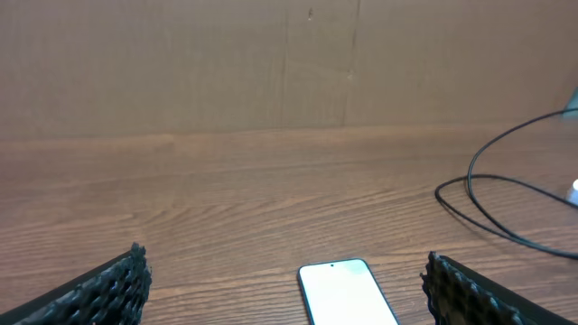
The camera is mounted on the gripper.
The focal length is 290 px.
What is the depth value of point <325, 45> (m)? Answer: Around 0.585 m
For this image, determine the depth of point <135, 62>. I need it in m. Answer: Around 0.517 m
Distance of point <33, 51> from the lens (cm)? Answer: Around 47.4 cm
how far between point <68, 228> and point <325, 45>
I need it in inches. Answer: Around 20.3 in
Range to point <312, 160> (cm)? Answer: Around 52.2 cm
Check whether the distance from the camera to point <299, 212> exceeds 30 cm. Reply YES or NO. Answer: YES
